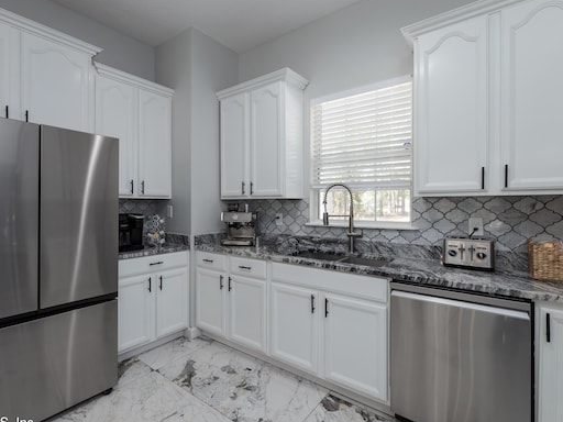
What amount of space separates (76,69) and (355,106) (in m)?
2.35

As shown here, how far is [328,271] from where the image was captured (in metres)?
2.13

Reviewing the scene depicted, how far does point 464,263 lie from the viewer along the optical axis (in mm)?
1953

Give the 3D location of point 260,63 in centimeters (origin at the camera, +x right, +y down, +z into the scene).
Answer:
(-25, -165, 336)

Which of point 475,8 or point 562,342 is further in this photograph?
point 475,8

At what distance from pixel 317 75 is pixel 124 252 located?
2383mm

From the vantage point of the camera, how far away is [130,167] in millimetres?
2783

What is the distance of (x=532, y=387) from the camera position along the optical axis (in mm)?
1518

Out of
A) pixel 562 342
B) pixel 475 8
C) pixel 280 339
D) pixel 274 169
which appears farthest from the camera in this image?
pixel 274 169

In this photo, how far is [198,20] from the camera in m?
2.89

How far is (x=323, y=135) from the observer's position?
289cm

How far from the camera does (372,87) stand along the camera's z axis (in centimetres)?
258

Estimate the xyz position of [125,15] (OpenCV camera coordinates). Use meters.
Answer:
(-1.48, -1.85, 2.78)

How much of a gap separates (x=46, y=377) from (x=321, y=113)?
286 centimetres

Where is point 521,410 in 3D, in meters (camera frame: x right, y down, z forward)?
(1.13, 0.95, 1.51)

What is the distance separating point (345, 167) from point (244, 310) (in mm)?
1550

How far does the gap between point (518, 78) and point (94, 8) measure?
3.34 m

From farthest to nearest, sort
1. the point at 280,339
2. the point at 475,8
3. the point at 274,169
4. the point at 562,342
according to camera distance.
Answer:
the point at 274,169
the point at 280,339
the point at 475,8
the point at 562,342

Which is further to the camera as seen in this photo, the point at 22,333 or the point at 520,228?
the point at 520,228

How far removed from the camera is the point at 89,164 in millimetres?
1907

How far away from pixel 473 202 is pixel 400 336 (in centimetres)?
106

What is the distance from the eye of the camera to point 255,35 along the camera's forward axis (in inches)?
125

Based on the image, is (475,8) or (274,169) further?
(274,169)
